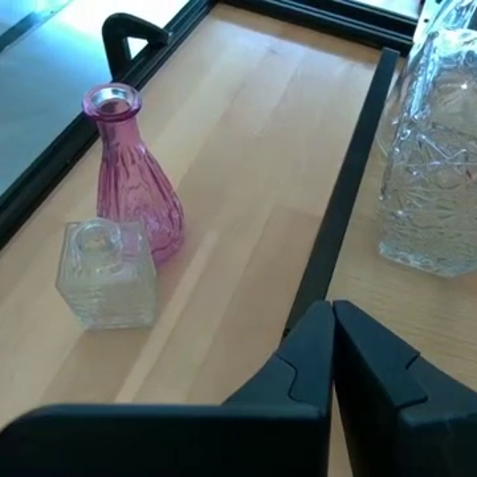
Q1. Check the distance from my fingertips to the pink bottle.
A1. roughly 234 millimetres

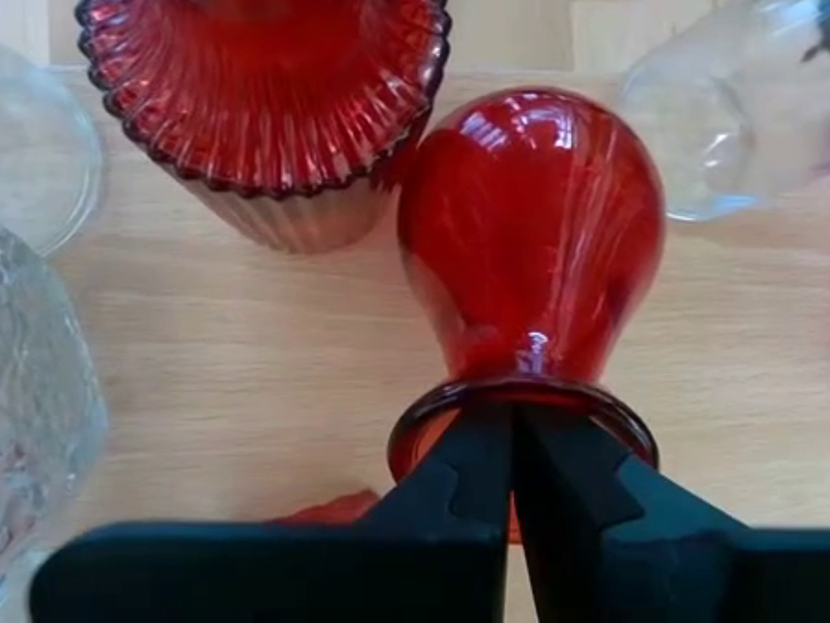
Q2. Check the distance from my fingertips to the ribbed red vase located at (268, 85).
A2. roughly 66 millimetres

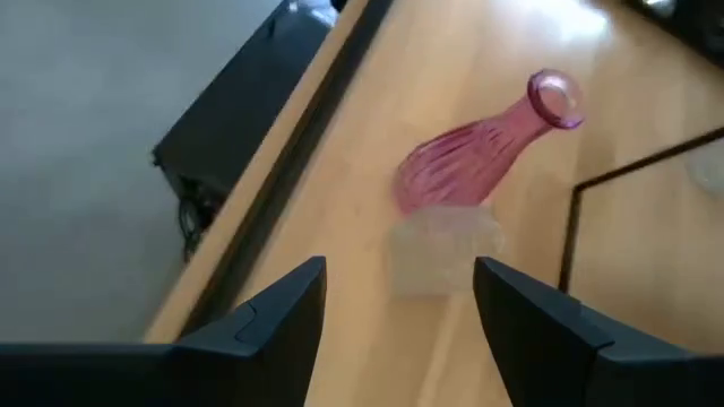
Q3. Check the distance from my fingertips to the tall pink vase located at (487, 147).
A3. roughly 137 millimetres

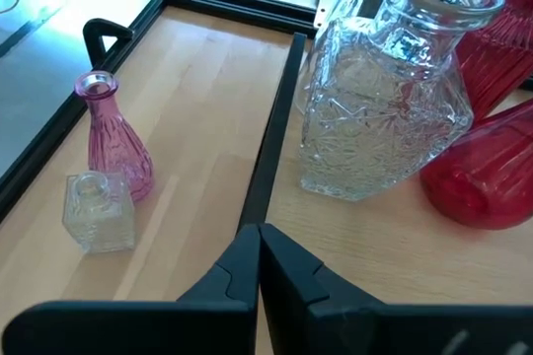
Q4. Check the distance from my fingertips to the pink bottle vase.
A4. roughly 232 millimetres

